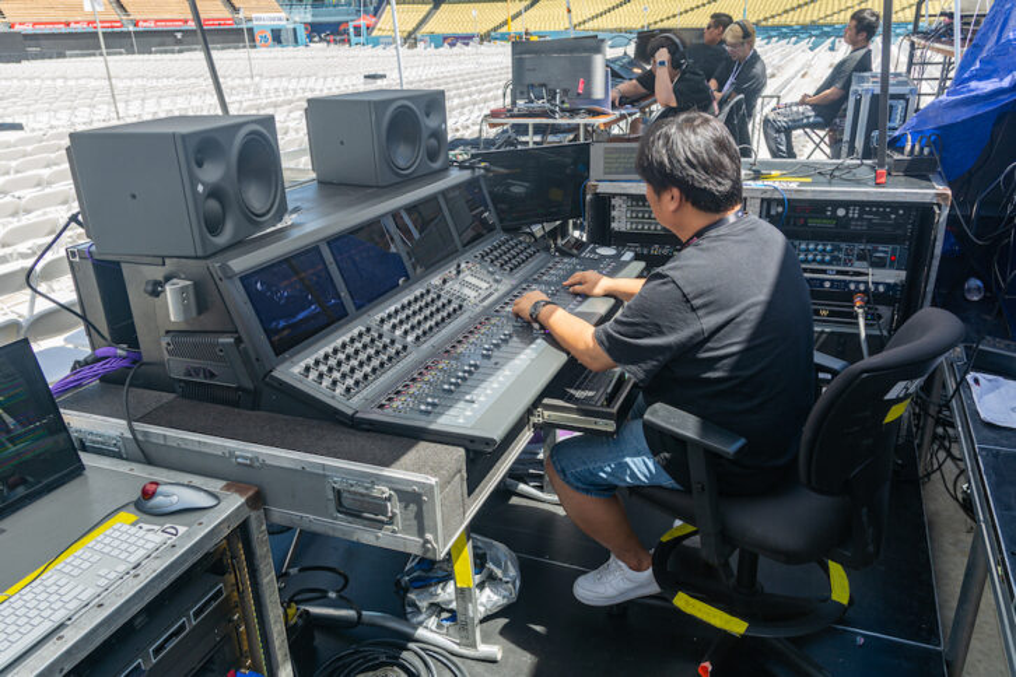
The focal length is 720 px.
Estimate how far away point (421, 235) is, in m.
2.090
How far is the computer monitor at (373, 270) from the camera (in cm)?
185.3
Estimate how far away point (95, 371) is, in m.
1.772
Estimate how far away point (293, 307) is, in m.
1.611
